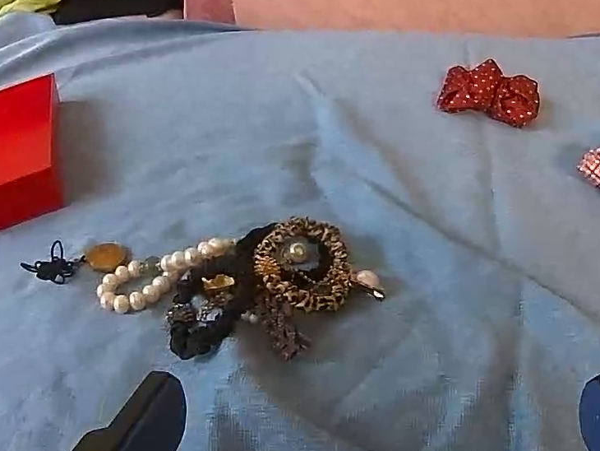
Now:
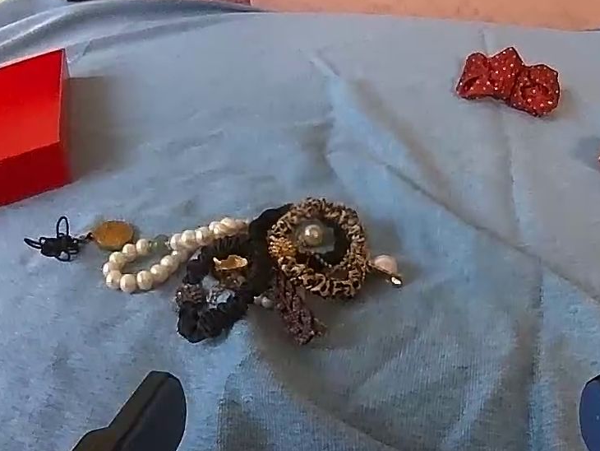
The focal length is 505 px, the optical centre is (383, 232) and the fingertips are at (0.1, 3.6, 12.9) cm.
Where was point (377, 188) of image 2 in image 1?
[360, 205]
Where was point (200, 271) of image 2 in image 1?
[190, 290]
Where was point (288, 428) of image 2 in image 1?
[273, 439]
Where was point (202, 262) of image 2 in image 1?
[191, 282]
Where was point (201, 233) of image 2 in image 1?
[190, 254]
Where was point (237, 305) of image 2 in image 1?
[225, 323]
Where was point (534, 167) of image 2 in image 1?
[514, 178]
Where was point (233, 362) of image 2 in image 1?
[221, 377]
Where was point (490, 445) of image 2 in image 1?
out of view
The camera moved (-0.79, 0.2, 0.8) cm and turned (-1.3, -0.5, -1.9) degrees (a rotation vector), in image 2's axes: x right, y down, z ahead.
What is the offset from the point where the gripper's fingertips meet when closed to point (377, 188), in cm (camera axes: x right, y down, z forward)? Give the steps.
Same point in image 1: (360, 205)
Lens distortion: too large to triangulate
Depth ≈ 32.1 cm
Right of the camera = (x - centre x) × depth / focal length = (377 - 383) × 32.1 / 505 = -0.4 cm
Down from the camera = (y - centre y) × depth / focal length = (188 - 232) × 32.1 / 505 = -2.8 cm
Offset = (right, down, depth) - fingertips = (-0.4, -2.8, 32.1) - (0.1, 3.6, 12.9) = (-0.5, -6.4, 19.2) cm
Between the fingers? no
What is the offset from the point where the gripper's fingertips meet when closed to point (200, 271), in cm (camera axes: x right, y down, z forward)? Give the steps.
Same point in image 1: (190, 290)
Lens distortion: small
With the camera's turn undone = (190, 290) rotated by (1.3, 0.5, 1.9) degrees = (194, 272)
Shift in x = 194 - 200 = -6 px, too small to triangulate
Depth ≈ 24.3 cm
Right of the camera ≈ -9.3 cm
Down from the camera ≈ 1.9 cm
Offset = (right, down, depth) - fingertips = (-9.3, 1.9, 24.3) - (0.1, 3.6, 12.9) = (-9.4, -1.7, 11.4) cm
Between the fingers? no
